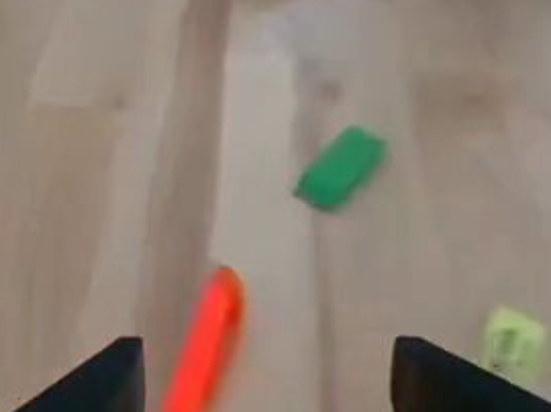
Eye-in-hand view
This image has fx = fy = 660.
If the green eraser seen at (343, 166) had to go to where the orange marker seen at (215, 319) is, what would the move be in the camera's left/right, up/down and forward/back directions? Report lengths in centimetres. left 5.8 / down 6.1 / back 5.7
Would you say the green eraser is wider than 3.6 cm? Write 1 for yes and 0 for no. 0
